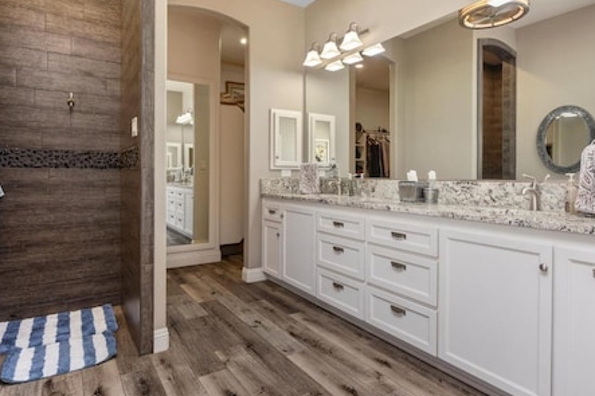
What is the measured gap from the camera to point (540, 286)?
1.53m

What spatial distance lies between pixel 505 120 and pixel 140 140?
7.31ft

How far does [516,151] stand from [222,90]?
3968mm

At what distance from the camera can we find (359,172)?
326 centimetres

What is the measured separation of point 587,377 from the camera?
4.66ft

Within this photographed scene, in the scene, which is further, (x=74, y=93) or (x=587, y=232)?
(x=74, y=93)

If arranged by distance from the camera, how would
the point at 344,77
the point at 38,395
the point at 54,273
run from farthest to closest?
the point at 344,77 → the point at 54,273 → the point at 38,395

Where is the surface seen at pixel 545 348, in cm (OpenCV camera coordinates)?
(101, 61, 153)

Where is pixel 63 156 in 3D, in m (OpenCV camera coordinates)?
(-1.77, -0.32, 2.64)

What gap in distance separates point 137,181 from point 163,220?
29 cm

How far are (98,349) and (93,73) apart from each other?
1998 millimetres

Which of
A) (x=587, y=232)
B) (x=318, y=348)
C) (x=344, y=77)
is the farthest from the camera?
(x=344, y=77)

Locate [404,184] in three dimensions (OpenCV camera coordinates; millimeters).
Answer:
(789, -110, 2661)

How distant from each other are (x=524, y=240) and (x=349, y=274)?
1180 mm

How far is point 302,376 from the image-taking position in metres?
1.93

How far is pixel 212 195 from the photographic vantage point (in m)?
4.24

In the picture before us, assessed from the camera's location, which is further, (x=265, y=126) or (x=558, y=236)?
(x=265, y=126)

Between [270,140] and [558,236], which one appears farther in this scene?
[270,140]

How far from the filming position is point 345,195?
3215mm

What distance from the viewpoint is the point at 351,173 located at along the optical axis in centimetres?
332

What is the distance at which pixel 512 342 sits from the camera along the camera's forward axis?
1645mm

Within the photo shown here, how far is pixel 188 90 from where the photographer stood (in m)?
4.05

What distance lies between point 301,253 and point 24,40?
8.56 ft
